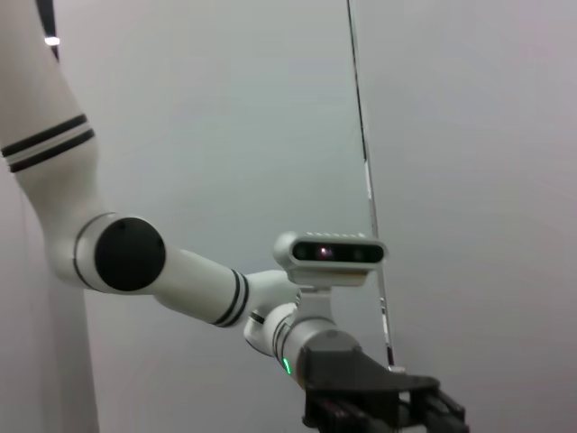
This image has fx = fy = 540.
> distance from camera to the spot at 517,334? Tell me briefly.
About 672 mm from the camera.
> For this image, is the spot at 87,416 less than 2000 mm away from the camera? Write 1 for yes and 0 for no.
1
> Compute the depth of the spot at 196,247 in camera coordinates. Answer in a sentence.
The depth is 727 mm.
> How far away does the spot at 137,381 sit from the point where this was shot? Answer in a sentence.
Its depth is about 721 mm.
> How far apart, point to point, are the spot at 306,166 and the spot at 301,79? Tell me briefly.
Best guess: 115 mm.
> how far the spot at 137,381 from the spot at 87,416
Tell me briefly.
About 97 mm apart.
